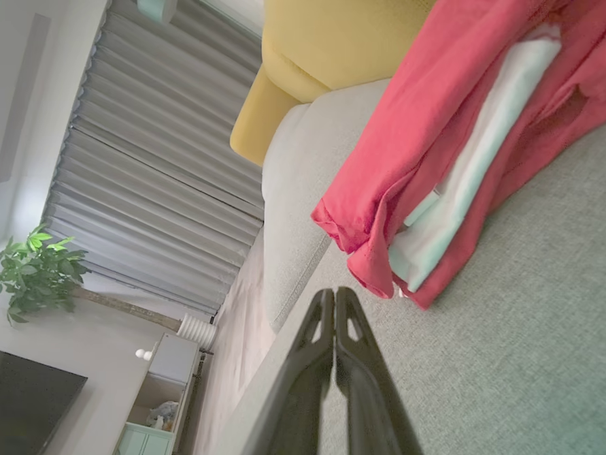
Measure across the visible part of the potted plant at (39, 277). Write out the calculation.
Physical size ≈ 65.6 cm
Edges: (29, 234), (47, 306)
Apparent size = √((47 - 29)² + (306 - 234)²) = 74 px
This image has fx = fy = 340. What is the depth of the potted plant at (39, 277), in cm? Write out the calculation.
Depth = focal length · physical size / apparent size = 340 · 65.6 / 74 = 301.4 cm
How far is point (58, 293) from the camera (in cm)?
287.3
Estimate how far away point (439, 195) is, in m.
0.183
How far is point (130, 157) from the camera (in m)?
3.264
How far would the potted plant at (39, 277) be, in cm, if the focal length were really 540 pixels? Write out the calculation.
Depth = focal length · physical size / apparent size = 540 · 65.6 / 74 = 478.7 cm
